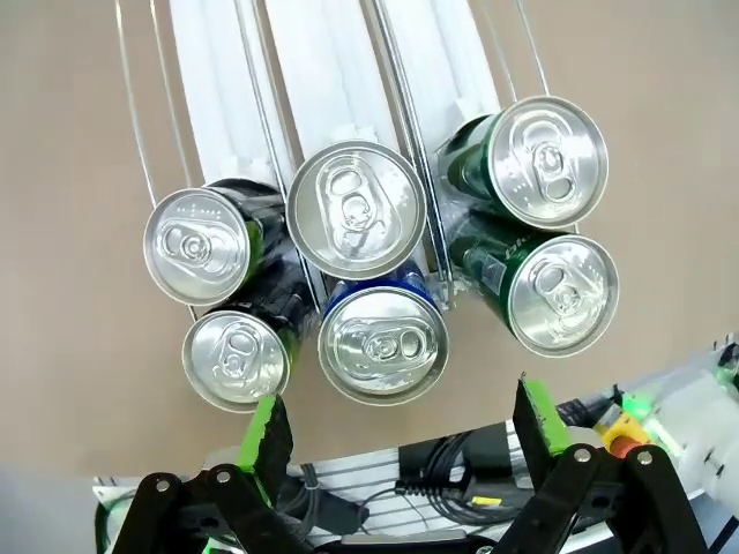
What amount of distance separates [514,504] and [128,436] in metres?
0.461

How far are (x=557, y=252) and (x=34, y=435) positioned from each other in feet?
1.768

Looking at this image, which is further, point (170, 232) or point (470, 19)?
point (470, 19)

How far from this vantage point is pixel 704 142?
0.883ft

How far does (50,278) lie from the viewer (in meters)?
0.305

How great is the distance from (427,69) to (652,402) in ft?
1.728

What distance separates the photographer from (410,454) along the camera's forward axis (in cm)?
48.3

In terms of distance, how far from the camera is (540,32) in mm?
255

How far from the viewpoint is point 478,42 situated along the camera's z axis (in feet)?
0.831

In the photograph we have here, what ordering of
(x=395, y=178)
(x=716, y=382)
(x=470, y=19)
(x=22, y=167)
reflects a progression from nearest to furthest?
(x=395, y=178), (x=470, y=19), (x=22, y=167), (x=716, y=382)

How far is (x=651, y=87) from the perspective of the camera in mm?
261

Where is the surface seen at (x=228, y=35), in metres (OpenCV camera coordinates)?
(-0.101, -0.177, 0.252)

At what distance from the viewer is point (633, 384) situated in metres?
0.477

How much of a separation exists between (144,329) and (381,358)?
24.5 centimetres

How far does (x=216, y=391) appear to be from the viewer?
187 mm

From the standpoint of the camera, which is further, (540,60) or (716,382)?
(716,382)

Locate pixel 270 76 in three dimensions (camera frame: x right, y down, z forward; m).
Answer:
(-0.068, -0.142, 0.260)
